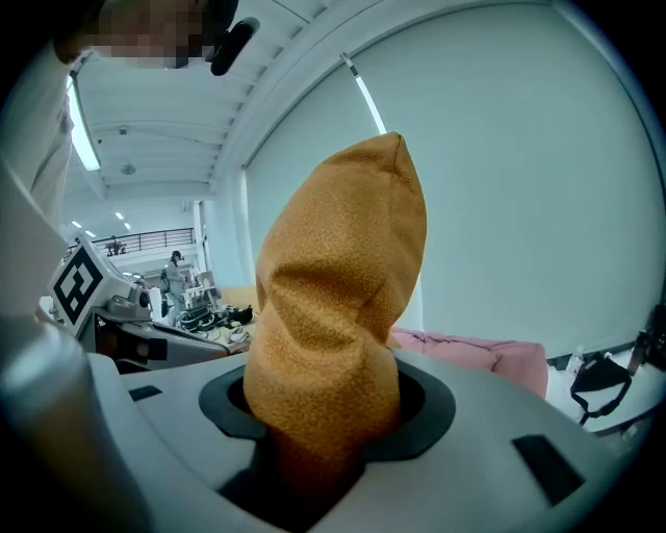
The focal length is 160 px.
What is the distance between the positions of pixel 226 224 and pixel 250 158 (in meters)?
0.904

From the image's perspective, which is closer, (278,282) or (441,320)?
(278,282)

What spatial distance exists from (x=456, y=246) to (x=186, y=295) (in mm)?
3576

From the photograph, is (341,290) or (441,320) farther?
(441,320)

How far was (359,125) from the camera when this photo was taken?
73.8cm

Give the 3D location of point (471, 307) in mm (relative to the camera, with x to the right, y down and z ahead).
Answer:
(620, 178, 543)

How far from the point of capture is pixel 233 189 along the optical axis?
1650 mm

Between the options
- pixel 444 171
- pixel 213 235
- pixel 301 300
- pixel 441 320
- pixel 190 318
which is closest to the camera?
pixel 301 300

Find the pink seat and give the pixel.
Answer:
(489, 354)

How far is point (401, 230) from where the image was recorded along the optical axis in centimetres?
8.0

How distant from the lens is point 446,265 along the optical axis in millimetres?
598

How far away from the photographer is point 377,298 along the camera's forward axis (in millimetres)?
71

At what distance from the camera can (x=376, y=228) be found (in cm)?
7.2

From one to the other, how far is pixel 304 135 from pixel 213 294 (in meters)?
2.975

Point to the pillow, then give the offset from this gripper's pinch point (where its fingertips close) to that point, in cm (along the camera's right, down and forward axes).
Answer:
[334,311], offset (0.9, -3.4, -4.2)

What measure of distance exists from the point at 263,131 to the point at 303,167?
804mm

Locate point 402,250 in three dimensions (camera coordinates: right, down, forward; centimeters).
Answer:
(3.9, -0.9, 8.1)

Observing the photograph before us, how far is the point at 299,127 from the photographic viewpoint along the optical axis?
1.021 metres

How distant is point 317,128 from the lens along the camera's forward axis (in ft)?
3.002
